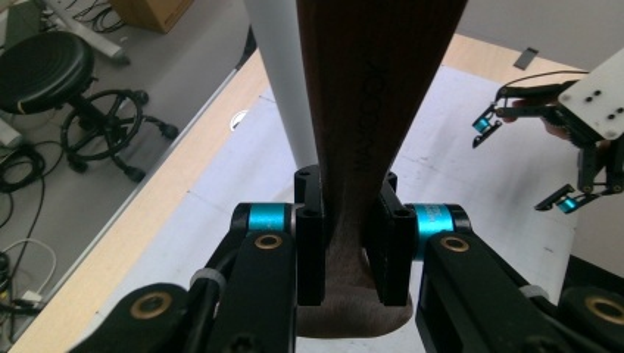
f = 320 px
1. how far away is pixel [103, 314] from the camera in this shot
A) 42 cm B) 24 cm C) 14 cm
A) 42 cm
2. Compare pixel [139, 208] with pixel [568, 112]: which one is closer to the camera?
A) pixel [568, 112] B) pixel [139, 208]
A) pixel [568, 112]
3. Say the depth of pixel [21, 218].
A) 268 cm B) 125 cm C) 183 cm
B) 125 cm
